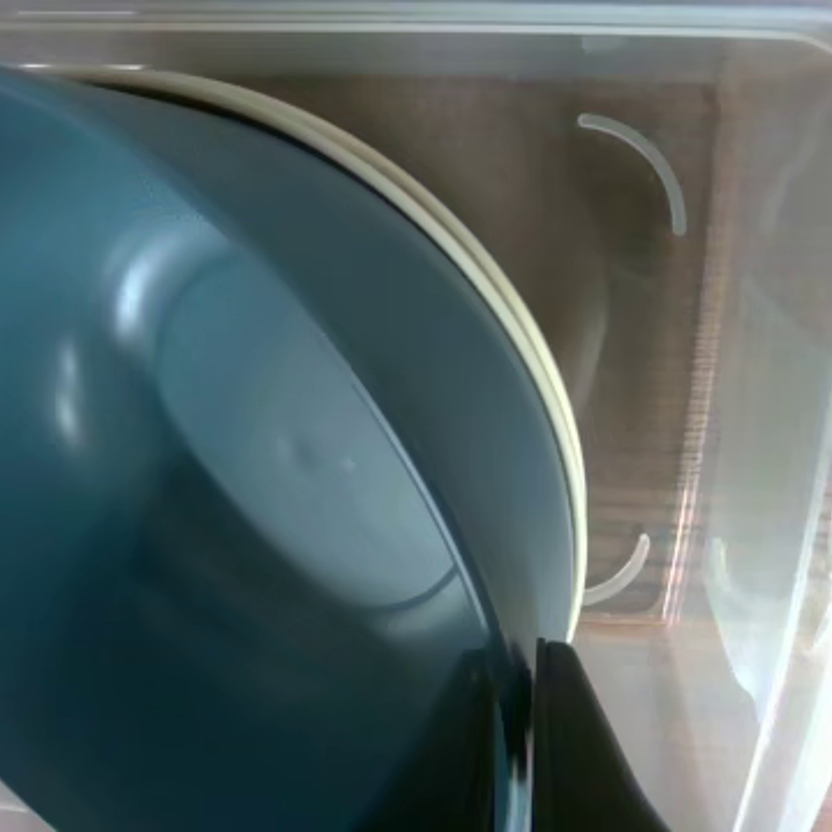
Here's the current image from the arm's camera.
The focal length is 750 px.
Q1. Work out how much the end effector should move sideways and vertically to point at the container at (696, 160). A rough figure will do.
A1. right by 5 cm, up by 5 cm

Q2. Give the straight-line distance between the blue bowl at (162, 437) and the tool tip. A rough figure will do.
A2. approx. 15 cm

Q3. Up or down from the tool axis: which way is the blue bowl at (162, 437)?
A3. down

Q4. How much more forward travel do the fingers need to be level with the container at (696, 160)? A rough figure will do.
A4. approx. 12 cm

